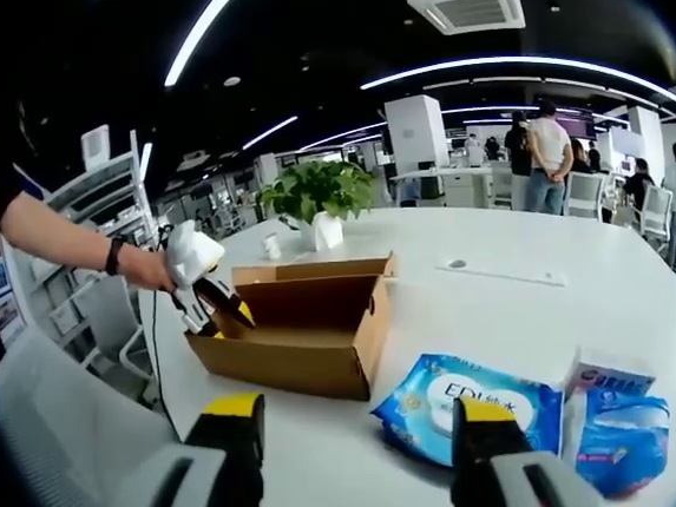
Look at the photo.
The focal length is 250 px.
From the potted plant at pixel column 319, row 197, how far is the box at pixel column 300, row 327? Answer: 41.9 cm
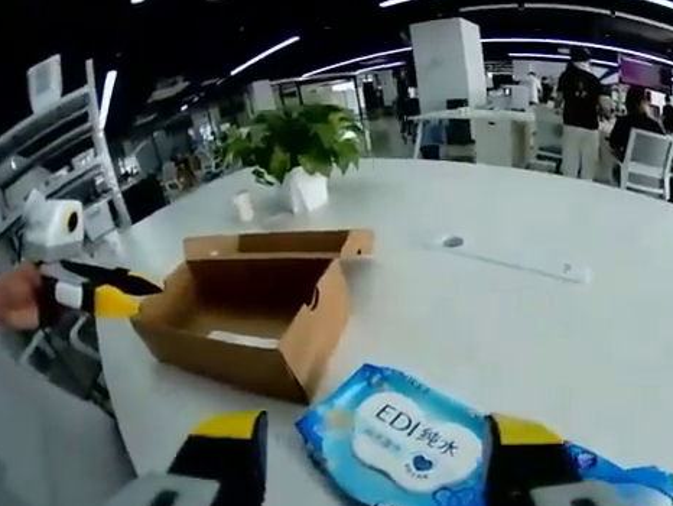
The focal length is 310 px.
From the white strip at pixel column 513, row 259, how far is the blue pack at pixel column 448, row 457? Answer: 35.9 cm
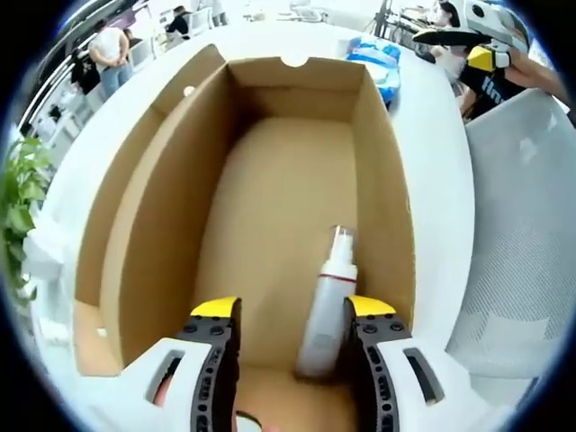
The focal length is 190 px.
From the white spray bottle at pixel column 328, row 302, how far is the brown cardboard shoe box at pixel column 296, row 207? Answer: 9.7 cm
